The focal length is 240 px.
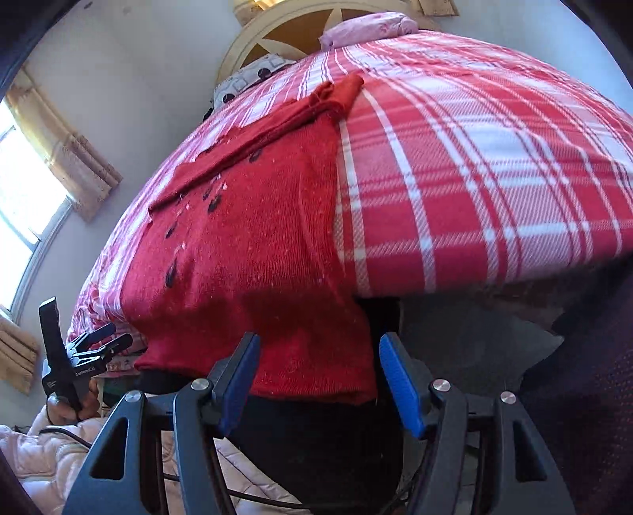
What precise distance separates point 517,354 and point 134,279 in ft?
2.86

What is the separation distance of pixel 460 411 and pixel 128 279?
414mm

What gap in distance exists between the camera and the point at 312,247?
15.6cm

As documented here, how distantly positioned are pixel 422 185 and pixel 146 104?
2.52 metres

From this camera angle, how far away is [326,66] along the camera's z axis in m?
0.62

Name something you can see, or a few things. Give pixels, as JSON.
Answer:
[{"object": "window", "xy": [20, 198]}]

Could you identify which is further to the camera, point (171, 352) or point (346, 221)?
point (171, 352)

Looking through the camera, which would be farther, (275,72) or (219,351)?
(275,72)

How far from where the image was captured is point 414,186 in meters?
0.15

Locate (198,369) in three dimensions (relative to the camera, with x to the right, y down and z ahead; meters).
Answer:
(-0.136, 0.109, 0.233)

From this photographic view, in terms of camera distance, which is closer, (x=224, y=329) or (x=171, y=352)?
(x=224, y=329)

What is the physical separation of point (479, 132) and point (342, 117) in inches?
5.78

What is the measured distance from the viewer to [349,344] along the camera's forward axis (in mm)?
170

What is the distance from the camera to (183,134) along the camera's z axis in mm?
1855

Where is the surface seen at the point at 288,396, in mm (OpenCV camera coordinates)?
(-24, 95, 169)

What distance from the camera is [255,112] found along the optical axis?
20.58 inches

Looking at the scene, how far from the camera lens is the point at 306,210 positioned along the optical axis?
6.65 inches

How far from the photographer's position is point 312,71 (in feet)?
2.12
